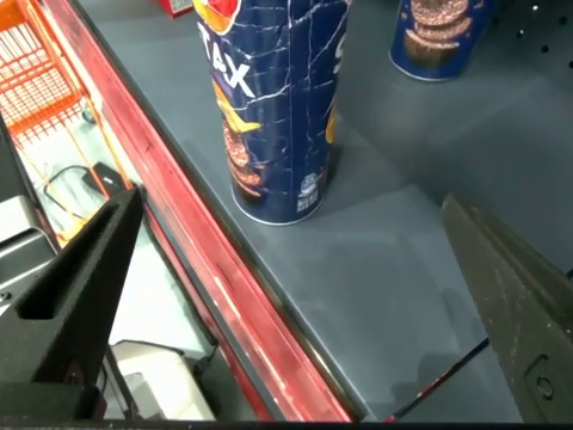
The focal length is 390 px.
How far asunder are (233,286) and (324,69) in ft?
0.537

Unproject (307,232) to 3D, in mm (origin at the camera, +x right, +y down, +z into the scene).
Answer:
(14, 12, 269)

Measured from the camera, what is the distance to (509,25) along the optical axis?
344 mm

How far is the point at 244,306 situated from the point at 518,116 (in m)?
0.260

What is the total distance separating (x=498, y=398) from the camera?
0.705 ft

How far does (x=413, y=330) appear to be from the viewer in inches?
9.21

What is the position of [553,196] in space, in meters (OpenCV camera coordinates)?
(0.185, -0.013, 0.278)

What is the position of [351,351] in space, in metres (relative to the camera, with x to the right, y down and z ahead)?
(0.038, 0.079, 0.227)

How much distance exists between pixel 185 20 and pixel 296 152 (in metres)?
0.279

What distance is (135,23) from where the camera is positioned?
41.3cm

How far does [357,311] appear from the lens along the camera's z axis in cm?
24.0

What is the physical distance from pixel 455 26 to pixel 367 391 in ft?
0.858

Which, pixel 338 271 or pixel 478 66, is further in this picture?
pixel 478 66

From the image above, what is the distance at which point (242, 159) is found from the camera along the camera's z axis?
0.217 metres

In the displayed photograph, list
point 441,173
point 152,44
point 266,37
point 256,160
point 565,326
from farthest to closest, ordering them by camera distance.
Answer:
point 152,44 → point 441,173 → point 256,160 → point 266,37 → point 565,326

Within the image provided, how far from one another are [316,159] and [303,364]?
11.9cm

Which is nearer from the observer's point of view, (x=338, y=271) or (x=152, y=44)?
(x=338, y=271)

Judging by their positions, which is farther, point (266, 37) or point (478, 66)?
point (478, 66)

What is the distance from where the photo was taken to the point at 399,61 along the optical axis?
1.120 feet

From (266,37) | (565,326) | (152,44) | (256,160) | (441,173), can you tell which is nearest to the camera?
(565,326)

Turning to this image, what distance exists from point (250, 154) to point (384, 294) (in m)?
0.121

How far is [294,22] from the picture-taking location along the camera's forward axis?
141 mm

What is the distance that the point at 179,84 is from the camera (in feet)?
1.173
